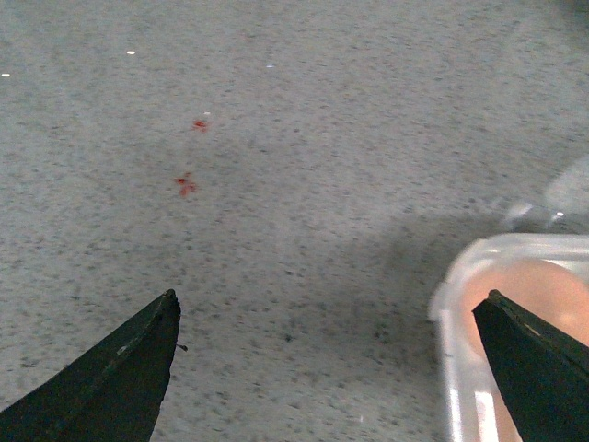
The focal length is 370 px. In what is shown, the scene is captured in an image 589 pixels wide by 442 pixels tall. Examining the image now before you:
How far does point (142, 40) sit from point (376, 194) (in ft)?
0.768

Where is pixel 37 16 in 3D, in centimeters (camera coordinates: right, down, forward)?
(-22.9, -18.8, 32.6)

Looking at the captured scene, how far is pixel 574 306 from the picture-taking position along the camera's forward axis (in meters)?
0.116

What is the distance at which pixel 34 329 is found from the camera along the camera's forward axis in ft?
0.629

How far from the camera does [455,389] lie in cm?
12.6

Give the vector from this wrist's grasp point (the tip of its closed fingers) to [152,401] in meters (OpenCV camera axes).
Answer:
(-0.042, 0.019, -0.017)

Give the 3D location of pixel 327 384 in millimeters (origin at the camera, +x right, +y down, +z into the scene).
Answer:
(15, 72, 168)

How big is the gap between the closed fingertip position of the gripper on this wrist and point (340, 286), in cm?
8.8

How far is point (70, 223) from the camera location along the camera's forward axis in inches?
8.67

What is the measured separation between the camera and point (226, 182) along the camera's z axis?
224mm

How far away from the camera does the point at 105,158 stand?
241 millimetres

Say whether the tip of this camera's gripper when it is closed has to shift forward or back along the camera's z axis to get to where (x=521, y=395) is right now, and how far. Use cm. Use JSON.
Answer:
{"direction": "back", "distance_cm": 1.8}

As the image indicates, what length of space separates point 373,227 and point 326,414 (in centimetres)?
9.6

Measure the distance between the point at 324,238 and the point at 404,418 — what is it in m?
0.094

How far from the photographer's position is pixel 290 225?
20.7 cm

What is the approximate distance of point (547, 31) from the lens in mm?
262

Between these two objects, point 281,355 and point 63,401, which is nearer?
point 63,401

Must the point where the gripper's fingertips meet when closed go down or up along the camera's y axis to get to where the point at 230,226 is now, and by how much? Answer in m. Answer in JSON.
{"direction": "up", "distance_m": 0.022}

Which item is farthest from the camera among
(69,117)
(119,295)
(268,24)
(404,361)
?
(268,24)

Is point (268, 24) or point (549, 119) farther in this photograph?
point (268, 24)

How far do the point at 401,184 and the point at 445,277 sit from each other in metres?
0.059

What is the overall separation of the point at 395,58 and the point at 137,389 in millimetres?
262

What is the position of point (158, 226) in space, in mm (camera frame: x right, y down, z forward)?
(-79, 0, 213)

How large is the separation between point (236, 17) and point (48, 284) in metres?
0.242

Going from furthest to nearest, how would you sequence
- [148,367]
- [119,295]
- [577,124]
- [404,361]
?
[577,124] > [119,295] > [404,361] > [148,367]

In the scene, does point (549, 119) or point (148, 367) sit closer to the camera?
point (148, 367)

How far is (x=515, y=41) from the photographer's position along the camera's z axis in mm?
259
